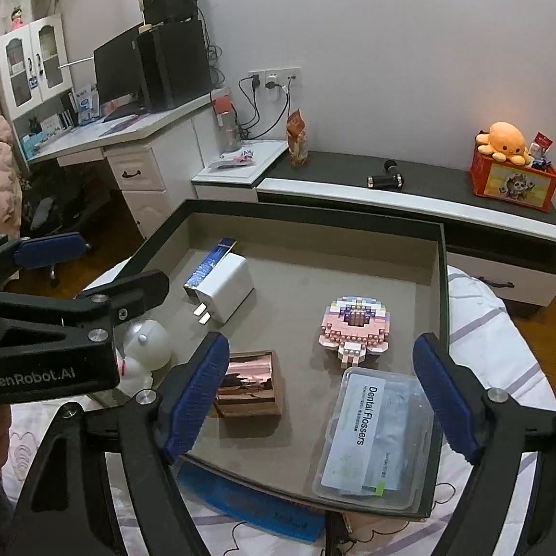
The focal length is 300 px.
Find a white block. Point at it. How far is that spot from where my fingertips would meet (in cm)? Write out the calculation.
Where the fingertips would meet: at (321, 342), depth ≈ 12.9 cm
White block: at (227, 286), depth ≈ 24.1 cm
Forward = object depth − fingertip depth = 24.1 − 12.9 = 11.2 cm
Right of the fingertips ≈ -7.8 cm
Down from the fingertips ≈ -1.5 cm
Total distance = √(forward² + right² + down²) = √(11.2² + (-7.8)² + (-1.5)²) = 13.7 cm
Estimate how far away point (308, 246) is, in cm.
30.3
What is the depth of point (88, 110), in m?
1.385
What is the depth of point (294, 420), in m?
0.188
